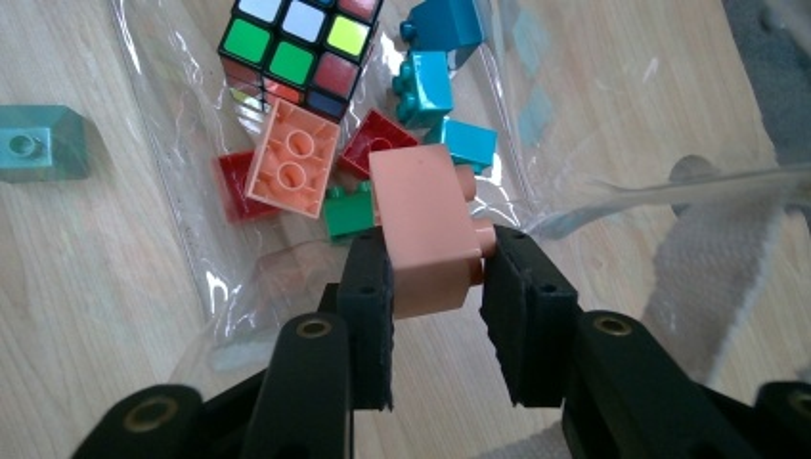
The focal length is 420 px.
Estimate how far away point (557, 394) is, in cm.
7.9
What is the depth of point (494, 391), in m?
0.25
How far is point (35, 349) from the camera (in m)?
0.19
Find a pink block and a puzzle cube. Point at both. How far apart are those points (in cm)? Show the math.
Pink block: at (427, 230), depth: about 9.4 cm
Puzzle cube: at (297, 48), depth: about 17.1 cm
Gap across the image: about 9.0 cm
Depth gap = 17.1 - 9.4 = 7.7 cm
Distance = sqrt(gap across the image^2 + depth gap^2) = sqrt(9.0^2 + 7.7^2) = 11.8 cm
